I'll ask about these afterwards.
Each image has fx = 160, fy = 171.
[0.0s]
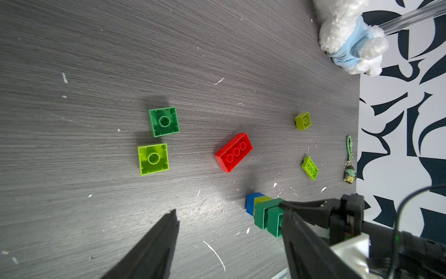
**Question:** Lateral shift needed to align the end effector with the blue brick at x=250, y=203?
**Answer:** 2 in to the right.

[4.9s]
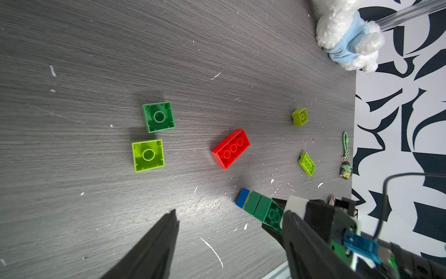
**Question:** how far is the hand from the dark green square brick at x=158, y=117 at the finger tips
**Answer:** 6 in.

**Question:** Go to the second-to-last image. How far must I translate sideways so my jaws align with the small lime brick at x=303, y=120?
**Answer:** 7 in to the right.

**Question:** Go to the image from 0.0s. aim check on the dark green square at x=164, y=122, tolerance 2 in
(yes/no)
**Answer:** No.

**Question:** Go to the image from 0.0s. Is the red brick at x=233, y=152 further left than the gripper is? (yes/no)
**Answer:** No.

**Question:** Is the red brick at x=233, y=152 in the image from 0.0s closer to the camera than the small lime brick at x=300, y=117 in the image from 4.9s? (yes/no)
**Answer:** Yes.

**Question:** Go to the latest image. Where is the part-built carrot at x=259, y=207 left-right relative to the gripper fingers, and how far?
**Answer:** 2 in to the right.

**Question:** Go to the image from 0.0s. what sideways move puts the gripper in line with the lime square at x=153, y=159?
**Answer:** 4 in to the left.

